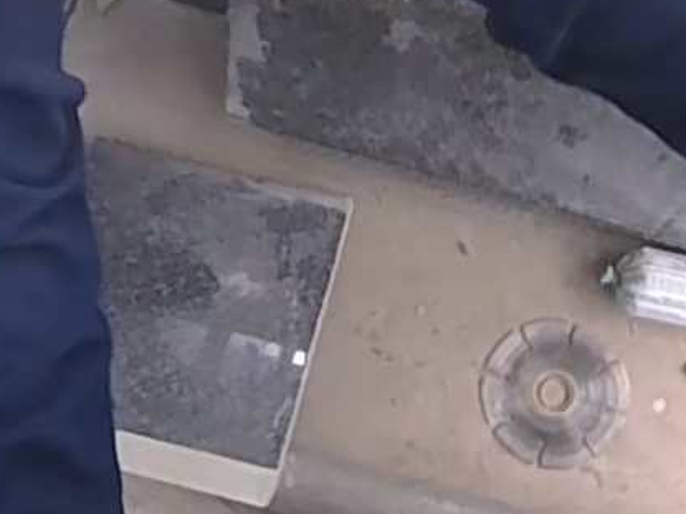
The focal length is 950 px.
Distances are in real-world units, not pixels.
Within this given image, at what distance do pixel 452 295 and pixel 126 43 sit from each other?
0.327 meters

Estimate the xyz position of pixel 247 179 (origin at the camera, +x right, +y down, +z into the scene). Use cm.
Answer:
(-7.3, -5.9, 71.6)

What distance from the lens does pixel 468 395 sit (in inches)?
27.42

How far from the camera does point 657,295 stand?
66.5 centimetres

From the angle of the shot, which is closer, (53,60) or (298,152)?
(53,60)

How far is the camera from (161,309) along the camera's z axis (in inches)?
26.10

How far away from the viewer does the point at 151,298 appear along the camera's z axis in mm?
666

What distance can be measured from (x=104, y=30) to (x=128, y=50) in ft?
0.088

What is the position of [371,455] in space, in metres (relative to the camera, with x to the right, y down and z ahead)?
(0.020, 0.143, 0.687)

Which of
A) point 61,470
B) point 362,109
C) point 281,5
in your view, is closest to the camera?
point 61,470

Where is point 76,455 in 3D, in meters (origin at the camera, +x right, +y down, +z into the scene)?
(-0.100, 0.074, 0.356)

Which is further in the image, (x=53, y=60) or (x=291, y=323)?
(x=291, y=323)

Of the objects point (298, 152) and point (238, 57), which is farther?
point (298, 152)

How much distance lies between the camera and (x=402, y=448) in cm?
68.9

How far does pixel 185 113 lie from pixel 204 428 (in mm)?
254

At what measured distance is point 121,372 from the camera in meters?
0.639

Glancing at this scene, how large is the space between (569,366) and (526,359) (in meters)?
0.038

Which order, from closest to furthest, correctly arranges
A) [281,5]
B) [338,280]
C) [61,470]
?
1. [61,470]
2. [281,5]
3. [338,280]

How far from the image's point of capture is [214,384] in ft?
2.105

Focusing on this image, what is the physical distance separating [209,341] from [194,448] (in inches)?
2.98

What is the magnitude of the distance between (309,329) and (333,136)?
13.9 centimetres

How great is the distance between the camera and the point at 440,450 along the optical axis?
692mm

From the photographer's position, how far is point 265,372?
64.6cm
